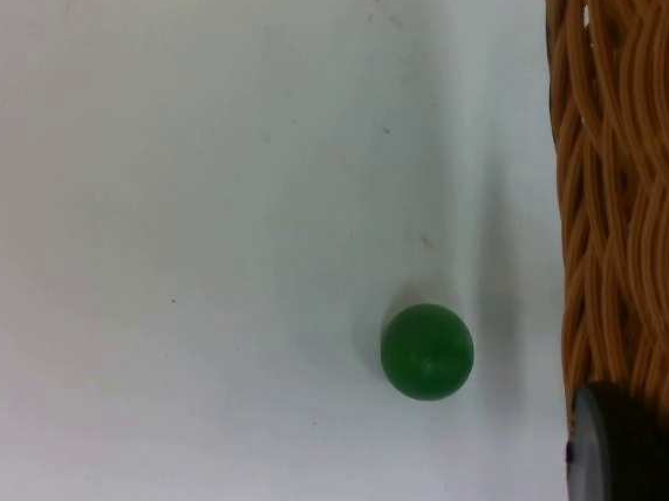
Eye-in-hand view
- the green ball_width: 0.043 m.
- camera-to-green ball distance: 0.322 m.
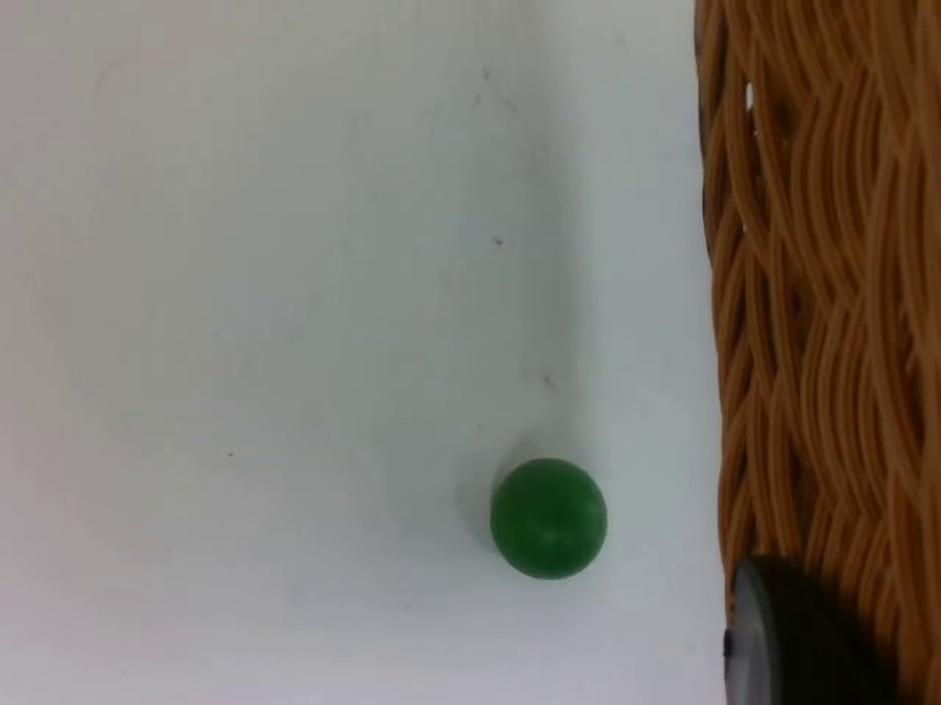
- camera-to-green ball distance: 0.322 m.
